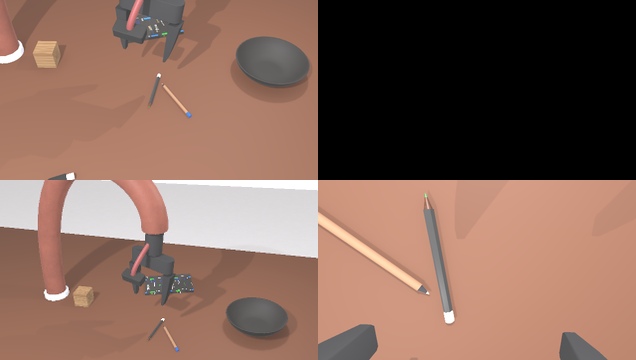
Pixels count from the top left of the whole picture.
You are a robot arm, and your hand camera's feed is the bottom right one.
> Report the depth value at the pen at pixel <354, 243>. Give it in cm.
19.2 cm
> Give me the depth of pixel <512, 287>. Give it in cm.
20.6 cm
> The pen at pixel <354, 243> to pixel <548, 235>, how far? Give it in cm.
16.9 cm
